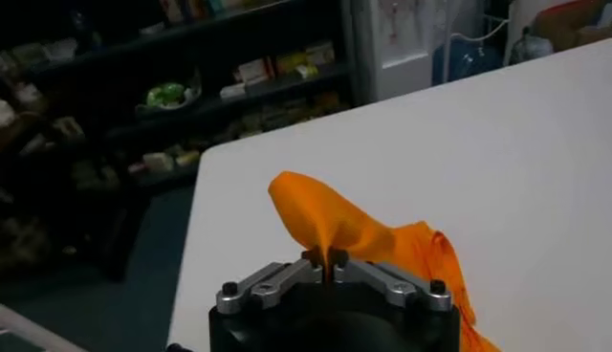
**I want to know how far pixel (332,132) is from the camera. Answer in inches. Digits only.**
25.3

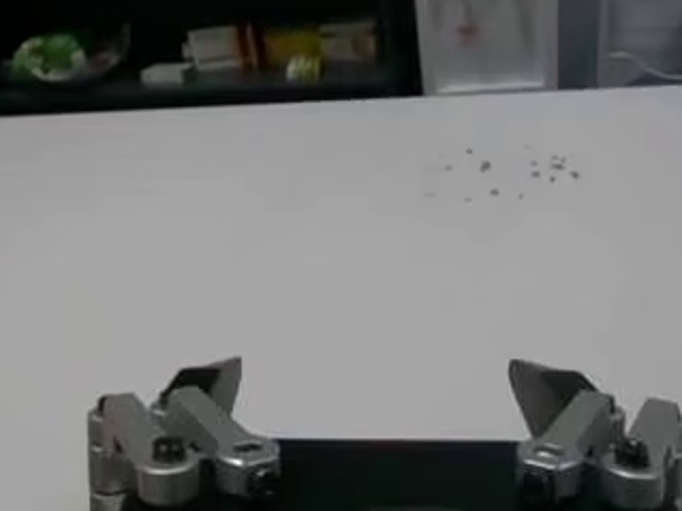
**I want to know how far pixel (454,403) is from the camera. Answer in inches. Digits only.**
14.4

